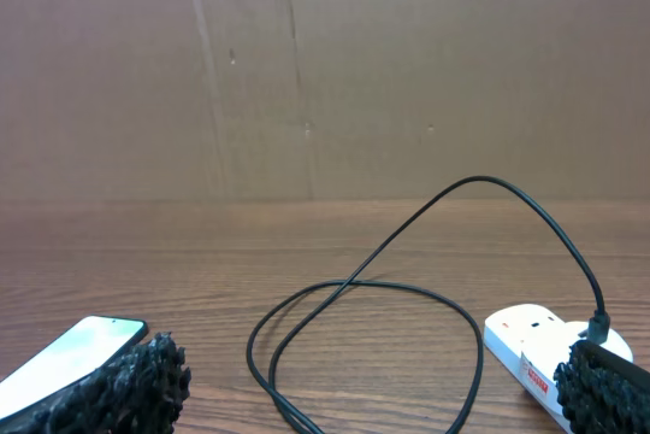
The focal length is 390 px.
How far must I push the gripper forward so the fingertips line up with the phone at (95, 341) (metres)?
about 0.201 metres
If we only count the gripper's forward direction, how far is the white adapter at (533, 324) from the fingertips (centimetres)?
about 18.7 centimetres
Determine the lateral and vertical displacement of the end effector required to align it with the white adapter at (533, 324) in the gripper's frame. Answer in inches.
5.0 inches to the right, then 5.8 inches down
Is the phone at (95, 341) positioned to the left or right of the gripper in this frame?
left
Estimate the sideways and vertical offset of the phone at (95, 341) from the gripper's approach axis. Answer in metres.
0.262 metres to the left, then 0.182 metres down
